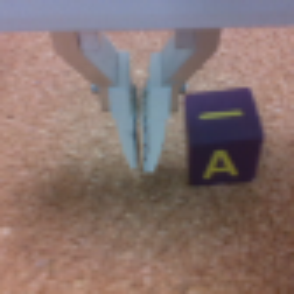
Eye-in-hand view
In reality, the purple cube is 3.3 centimetres wide.
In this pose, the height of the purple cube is 3.6 centimetres.
